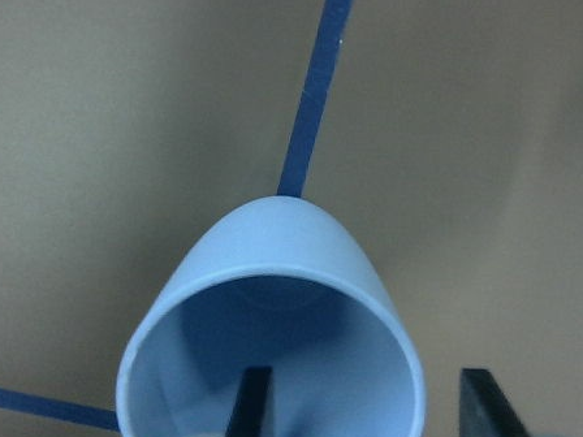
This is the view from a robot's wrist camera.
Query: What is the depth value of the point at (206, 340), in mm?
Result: 229 mm
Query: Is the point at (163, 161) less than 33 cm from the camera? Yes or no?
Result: yes
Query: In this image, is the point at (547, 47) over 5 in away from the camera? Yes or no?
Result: yes
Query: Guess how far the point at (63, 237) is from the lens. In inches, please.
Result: 10.4 in
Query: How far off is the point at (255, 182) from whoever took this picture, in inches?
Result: 10.0 in
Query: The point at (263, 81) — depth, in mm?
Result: 241 mm
